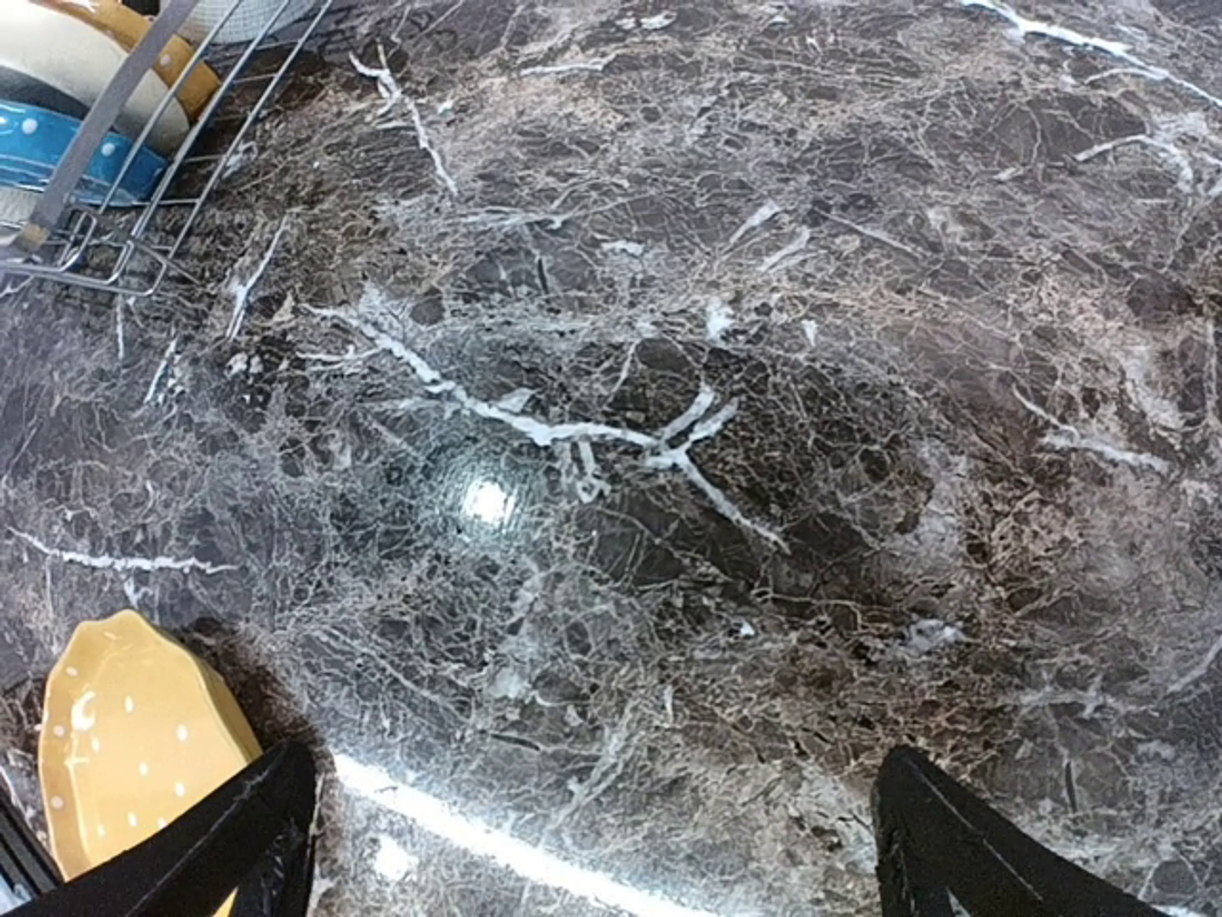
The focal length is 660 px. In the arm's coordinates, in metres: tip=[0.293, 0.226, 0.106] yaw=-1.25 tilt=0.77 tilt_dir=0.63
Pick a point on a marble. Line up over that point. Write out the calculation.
Marble: pixel (701, 415)
Where the gripper would land: (690, 721)
Error right in the picture ≈ 0.006 m
Error up in the picture ≈ 0.095 m
Picture right, in the arm's axes = (cos(yaw), sin(yaw)) = (cos(-1.25), sin(-1.25)) = (0.315, -0.949)
Picture up, in the arm's axes = (-sin(yaw), cos(yaw)) = (0.949, 0.315)
Move = error right · picture right + error up · picture up = 0.006 · (0.315, -0.949) + 0.095 · (0.949, 0.315) = (0.092, 0.024) m
Goal = tip + move = (0.293, 0.226) + (0.092, 0.024) = (0.385, 0.250) m
Distance to move = √(0.092² + 0.024²) = 0.095 m
Lined up before the move (within 0.02 m)? 0.095 ≥ 0.02, so no
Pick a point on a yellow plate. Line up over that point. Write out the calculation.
Yellow plate: pixel (205, 85)
Where the gripper would land: (690, 721)
Error right in the picture ≈ -0.259 m
Error up in the picture ≈ 0.327 m
Picture right, in the arm's axes = (cos(yaw), sin(yaw)) = (cos(-1.25), sin(-1.25)) = (0.315, -0.949)
Picture up, in the arm's axes = (-sin(yaw), cos(yaw)) = (0.949, 0.315)
Move = error right · picture right + error up · picture up = -0.259 · (0.315, -0.949) + 0.327 · (0.949, 0.315) = (0.229, 0.349) m
Goal = tip + move = (0.293, 0.226) + (0.229, 0.349) = (0.522, 0.575) m
Distance to move = √(0.229² + 0.349²) = 0.417 m
Lined up before the move (within 0.02 m)? 0.417 ≥ 0.02, so no
